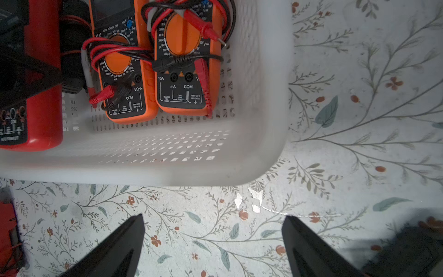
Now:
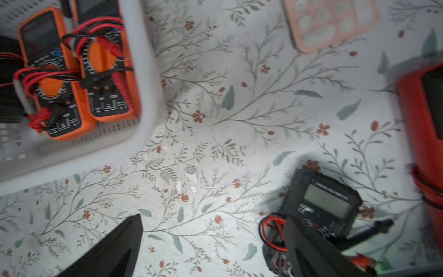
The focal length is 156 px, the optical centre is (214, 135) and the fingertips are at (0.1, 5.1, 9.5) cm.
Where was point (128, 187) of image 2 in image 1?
[179, 186]
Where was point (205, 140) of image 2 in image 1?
[282, 157]
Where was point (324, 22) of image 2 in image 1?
out of view
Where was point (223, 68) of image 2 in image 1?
[328, 72]
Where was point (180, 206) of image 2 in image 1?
[236, 222]
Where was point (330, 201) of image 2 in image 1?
out of view
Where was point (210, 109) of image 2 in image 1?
[298, 121]
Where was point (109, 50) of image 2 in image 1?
[200, 29]
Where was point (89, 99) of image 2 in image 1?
[158, 84]
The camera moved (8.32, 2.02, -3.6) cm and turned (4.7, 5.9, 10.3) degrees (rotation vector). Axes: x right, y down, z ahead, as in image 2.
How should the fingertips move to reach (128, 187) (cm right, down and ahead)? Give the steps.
In image 1: (179, 186)
Lens distortion: small
Corrected for the turn = (179, 186) rotated by (-4.7, -5.9, -10.3) degrees = (172, 209)
Shift in x = 172 - 128 = 44 px
Pixels from centre = 172 - 214 = -42 px
Depth = (focal length * move right - pixels from centre * move ahead) / shift = (156 * 8.32 - (-42) * (-3.6)) / 44 = (1297.92 - 151.2) / 44 = 1146.72 / 44 = 26.1 cm
Right of the camera ≈ -14.6 cm
Down from the camera ≈ 8.1 cm
From the fingertips = (right, down, depth) - fingertips = (-14.6, 8.1, 26.1) - (0.1, 5.1, 9.5) = (-14.7, 3.0, 16.6) cm
Between the fingers? no
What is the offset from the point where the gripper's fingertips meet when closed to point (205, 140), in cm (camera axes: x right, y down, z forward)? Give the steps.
In image 1: (282, 157)
Lens distortion: small
Corrected for the turn = (282, 157) rotated by (-4.7, -5.9, -10.3) degrees = (268, 158)
Shift in x = 268 - 205 = 63 px
Pixels from centre = 268 - 214 = 54 px
Depth = (focal length * move right - pixels from centre * move ahead) / shift = (156 * 8.32 - 54 * (-3.6)) / 63 = (1297.92 - (-194.4)) / 63 = 1492.32 / 63 = 23.7 cm
Right of the camera = (x - centre x) * depth / focal length = (205 - 214) * 23.7 / 156 = -1.4 cm
Down from the camera = (y - centre y) * depth / focal length = (140 - 135) * 23.7 / 156 = 0.8 cm
From the fingertips = (right, down, depth) - fingertips = (-1.4, 0.8, 23.7) - (0.1, 5.1, 9.5) = (-1.5, -4.3, 14.2) cm
Between the fingers? no
